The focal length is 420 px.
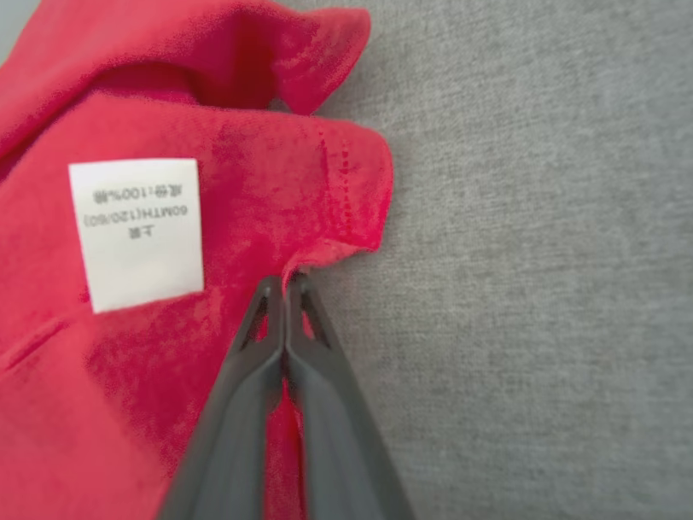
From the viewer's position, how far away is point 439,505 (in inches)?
3.87

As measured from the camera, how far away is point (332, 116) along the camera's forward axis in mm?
128

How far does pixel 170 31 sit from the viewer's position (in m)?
0.088

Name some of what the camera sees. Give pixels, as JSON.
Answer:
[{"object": "label", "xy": [136, 233]}]

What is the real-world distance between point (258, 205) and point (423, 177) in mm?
44

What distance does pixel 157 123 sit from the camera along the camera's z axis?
89mm

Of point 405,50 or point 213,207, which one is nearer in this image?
point 213,207

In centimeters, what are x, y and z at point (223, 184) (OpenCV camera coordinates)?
(-2.9, -1.8, 9.6)

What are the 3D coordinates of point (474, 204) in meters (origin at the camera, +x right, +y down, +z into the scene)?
(0.030, -0.013, 0.109)

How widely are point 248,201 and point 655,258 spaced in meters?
0.087

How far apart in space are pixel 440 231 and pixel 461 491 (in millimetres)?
59

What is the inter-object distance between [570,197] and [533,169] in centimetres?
1.0

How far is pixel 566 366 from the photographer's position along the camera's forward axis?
0.097m

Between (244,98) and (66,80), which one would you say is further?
(244,98)

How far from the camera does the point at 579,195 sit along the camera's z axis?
0.103 m

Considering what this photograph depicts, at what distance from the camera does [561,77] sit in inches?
4.34

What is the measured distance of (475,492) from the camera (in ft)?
0.318
